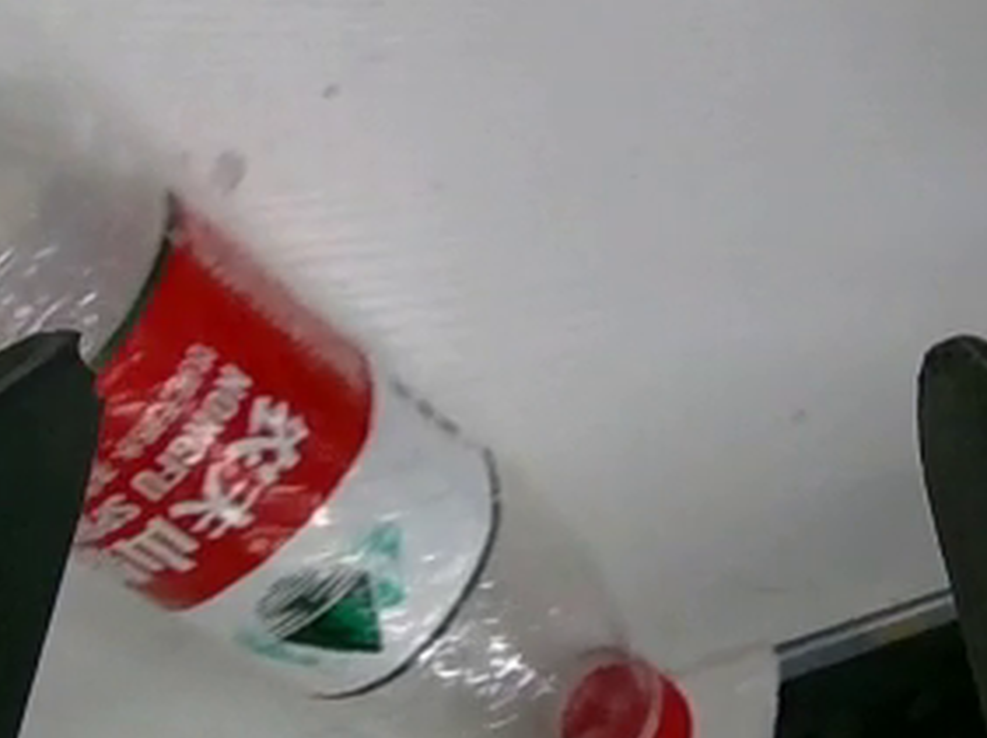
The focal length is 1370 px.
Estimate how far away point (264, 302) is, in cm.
24.0
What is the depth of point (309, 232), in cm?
29.1
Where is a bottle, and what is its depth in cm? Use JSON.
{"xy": [285, 498], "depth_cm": 23.5}
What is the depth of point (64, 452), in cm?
14.2
